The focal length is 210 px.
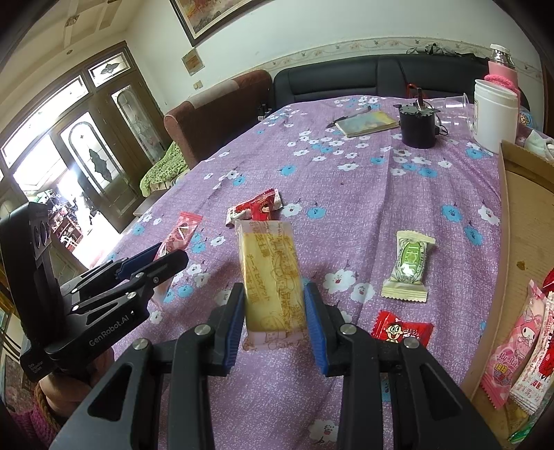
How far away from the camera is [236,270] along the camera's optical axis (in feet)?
0.682

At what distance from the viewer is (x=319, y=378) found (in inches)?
4.52

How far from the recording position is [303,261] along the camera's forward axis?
188 mm

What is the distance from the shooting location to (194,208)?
32.8 cm

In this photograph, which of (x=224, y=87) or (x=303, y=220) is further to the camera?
(x=224, y=87)

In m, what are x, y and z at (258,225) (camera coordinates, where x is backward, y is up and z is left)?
(-0.143, 0.005, 0.011)

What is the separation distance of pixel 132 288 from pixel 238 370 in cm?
9.8

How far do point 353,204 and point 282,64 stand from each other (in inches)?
71.47

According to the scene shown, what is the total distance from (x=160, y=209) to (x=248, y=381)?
36.0cm

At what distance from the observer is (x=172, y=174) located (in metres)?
1.684

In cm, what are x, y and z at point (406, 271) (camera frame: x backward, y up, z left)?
(-13.0, -2.7, -9.3)

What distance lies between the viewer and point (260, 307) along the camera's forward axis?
4.45 inches

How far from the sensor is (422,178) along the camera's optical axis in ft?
0.640

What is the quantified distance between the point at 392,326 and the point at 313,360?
5.7 cm

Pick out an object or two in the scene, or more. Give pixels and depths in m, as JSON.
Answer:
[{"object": "dark sofa", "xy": [364, 80], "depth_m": 0.980}, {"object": "yellow biscuit pack", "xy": [272, 277], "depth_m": 0.124}]

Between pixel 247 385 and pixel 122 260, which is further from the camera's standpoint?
pixel 122 260

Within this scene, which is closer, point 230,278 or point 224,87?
point 230,278

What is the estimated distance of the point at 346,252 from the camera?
6.96 inches
